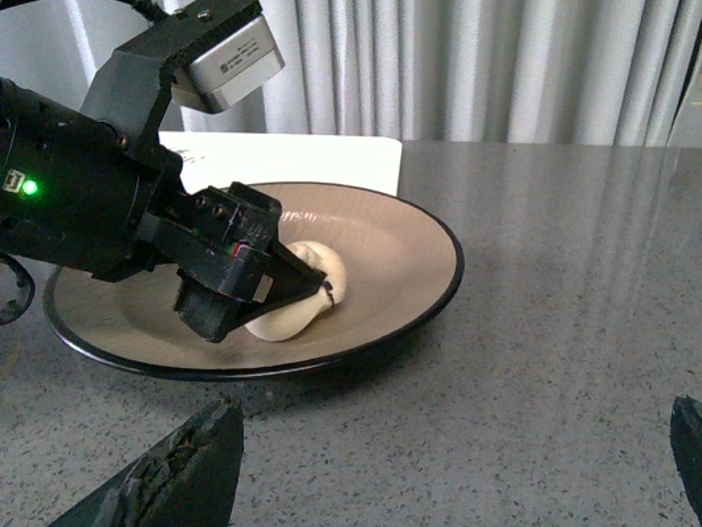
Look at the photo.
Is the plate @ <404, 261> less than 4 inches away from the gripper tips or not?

no

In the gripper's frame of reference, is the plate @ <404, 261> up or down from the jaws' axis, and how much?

down 3.0 inches

